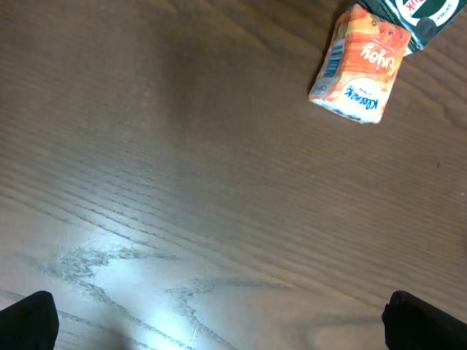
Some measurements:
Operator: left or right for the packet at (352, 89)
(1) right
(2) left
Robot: 1
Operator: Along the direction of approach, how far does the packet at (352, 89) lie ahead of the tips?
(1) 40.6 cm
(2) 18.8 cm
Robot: 2
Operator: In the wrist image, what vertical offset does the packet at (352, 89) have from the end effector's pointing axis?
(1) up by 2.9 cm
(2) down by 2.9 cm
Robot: 1
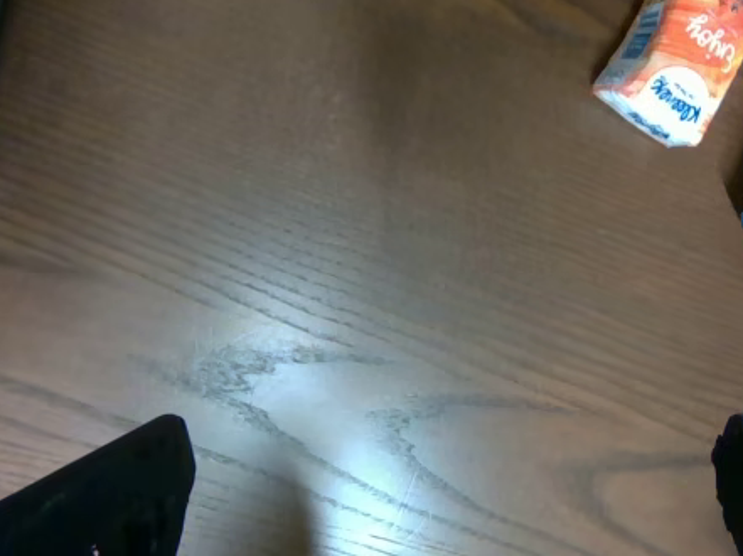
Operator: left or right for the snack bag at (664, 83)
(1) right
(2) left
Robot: 1
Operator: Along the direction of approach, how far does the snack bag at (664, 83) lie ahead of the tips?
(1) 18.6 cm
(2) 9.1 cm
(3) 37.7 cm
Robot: 1
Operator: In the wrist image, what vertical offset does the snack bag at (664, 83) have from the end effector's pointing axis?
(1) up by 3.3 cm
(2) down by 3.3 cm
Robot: 1
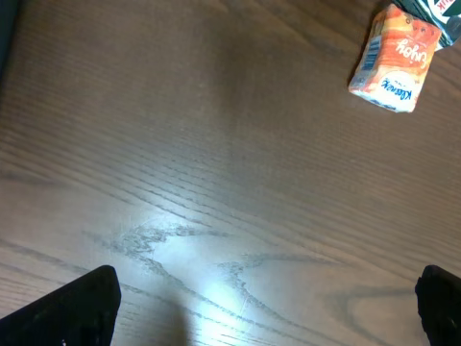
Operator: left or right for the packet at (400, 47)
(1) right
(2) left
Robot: 1
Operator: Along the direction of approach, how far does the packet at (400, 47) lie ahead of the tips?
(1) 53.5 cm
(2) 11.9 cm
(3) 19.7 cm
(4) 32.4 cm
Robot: 3
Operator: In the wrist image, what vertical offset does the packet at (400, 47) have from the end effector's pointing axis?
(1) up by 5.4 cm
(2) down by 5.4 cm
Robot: 1
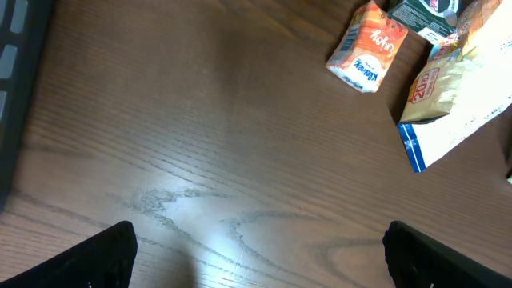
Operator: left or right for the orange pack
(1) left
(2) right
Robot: 2
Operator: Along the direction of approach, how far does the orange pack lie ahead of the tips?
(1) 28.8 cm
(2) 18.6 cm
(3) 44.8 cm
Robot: 2
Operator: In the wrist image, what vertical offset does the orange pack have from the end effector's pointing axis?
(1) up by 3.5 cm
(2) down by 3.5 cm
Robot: 1
